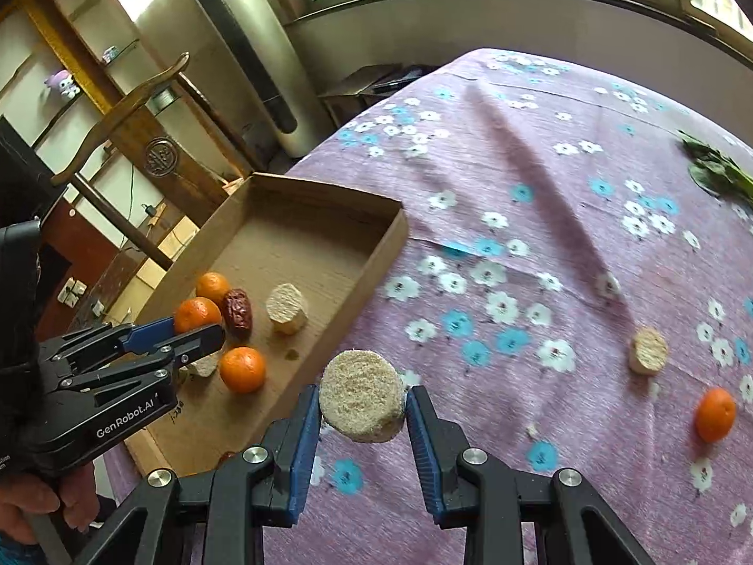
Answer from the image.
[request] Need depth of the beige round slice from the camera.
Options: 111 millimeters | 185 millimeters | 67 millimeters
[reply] 111 millimeters
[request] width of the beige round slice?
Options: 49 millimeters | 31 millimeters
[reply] 31 millimeters
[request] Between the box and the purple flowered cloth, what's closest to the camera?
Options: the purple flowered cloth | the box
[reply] the purple flowered cloth
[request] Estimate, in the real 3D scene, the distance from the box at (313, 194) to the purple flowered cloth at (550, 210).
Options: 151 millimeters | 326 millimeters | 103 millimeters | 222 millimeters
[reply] 222 millimeters
